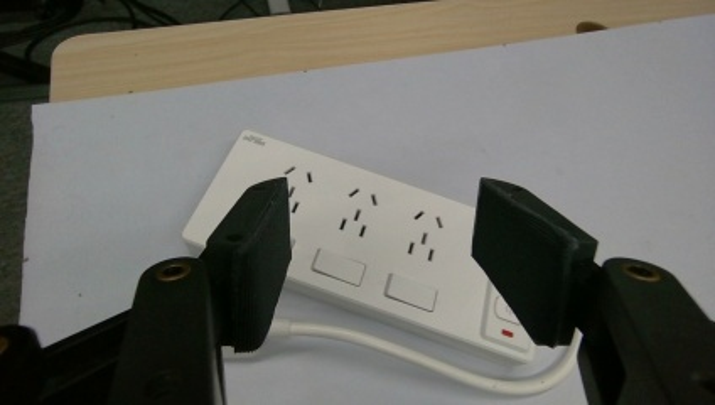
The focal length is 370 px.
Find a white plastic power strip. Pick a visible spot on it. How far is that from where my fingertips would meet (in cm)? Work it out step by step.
Where the fingertips would meet: pixel (388, 226), depth ≈ 11.4 cm
White plastic power strip: pixel (354, 253), depth ≈ 21.6 cm
Forward = object depth - fingertip depth = 21.6 - 11.4 = 10.2 cm
Right of the fingertips ≈ -1.1 cm
Down from the fingertips ≈ 2.3 cm
Distance = sqrt(forward^2 + right^2 + down^2) = sqrt(10.2^2 + (-1.1)^2 + 2.3^2) = 10.5 cm
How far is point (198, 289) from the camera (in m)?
0.066
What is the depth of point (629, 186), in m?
0.293
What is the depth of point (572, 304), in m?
0.077
